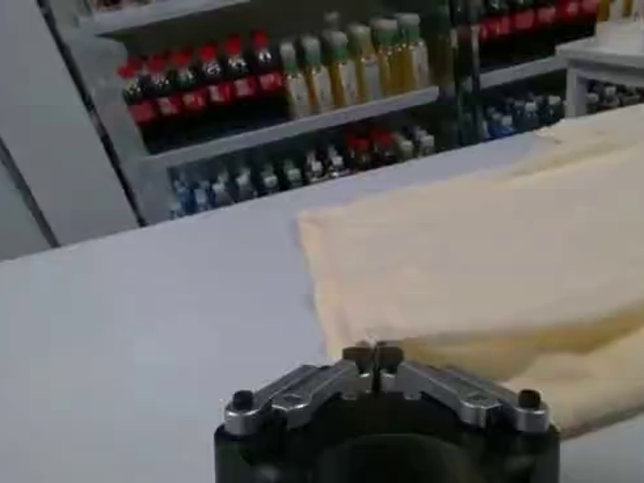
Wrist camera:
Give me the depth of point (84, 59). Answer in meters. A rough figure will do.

1.08 meters

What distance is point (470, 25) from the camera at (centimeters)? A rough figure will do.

111 centimeters

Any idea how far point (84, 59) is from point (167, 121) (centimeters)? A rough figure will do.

23 centimeters

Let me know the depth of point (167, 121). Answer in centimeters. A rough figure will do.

123 centimeters

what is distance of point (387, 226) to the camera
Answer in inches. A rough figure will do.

17 inches

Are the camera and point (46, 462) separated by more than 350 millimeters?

No

